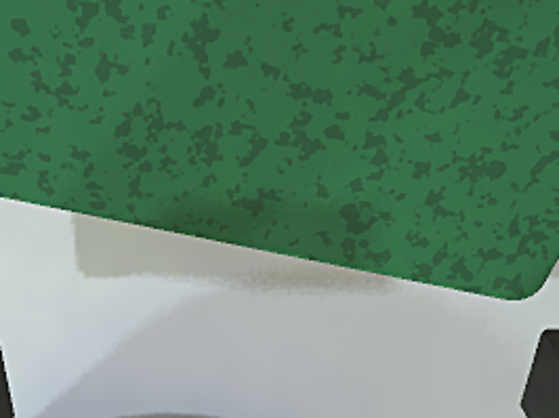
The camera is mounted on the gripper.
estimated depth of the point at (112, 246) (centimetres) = 12.3
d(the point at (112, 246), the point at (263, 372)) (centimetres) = 4.2
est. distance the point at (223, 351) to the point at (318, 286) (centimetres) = 2.4
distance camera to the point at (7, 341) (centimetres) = 13.2
